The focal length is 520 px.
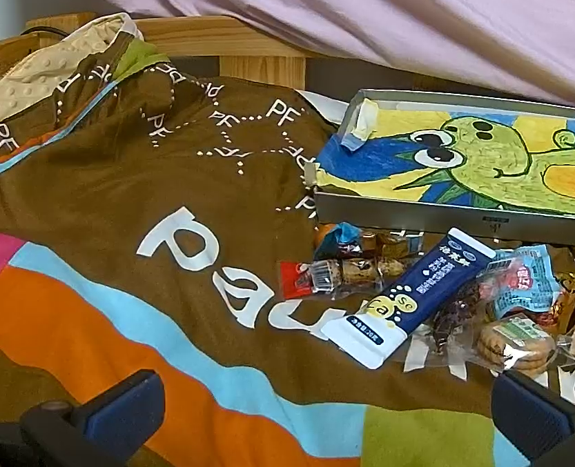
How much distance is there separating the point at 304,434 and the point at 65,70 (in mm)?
448

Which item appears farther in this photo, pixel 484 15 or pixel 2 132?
pixel 484 15

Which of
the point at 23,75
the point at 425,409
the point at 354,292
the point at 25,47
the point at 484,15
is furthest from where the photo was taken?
the point at 25,47

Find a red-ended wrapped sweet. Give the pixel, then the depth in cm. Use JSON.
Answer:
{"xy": [339, 274], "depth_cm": 39.0}

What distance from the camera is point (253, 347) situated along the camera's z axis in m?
0.30

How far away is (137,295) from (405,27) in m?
0.47

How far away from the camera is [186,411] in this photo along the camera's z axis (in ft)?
0.80

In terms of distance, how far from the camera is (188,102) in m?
0.55

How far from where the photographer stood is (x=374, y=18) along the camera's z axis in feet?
1.92

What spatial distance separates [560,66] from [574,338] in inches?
16.30

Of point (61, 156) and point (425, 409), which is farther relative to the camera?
point (61, 156)

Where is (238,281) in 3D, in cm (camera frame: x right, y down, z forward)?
(-3.5, 3.5, 36.7)

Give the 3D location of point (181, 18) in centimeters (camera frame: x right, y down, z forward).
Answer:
(-14.6, -29.0, 64.1)

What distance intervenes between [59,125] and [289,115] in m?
0.25

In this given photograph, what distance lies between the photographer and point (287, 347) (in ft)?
1.00

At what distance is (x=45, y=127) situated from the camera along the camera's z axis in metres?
0.43

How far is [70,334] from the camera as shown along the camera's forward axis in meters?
0.25

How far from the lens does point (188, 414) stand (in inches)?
9.58
